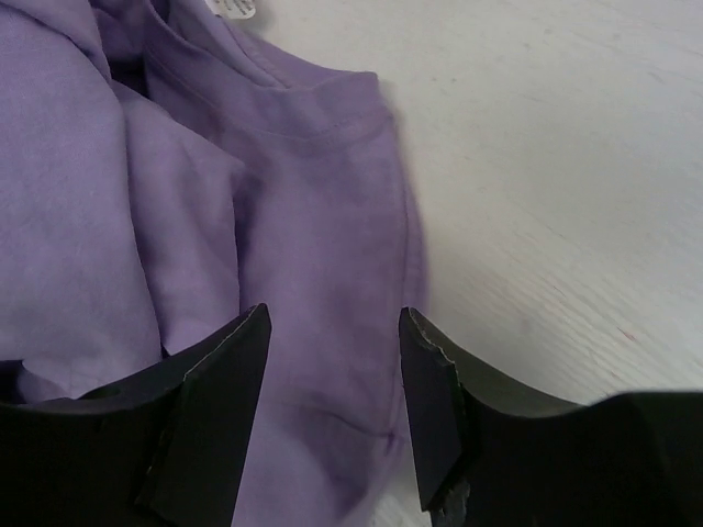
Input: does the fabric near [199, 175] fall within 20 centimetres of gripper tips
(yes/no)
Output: Yes
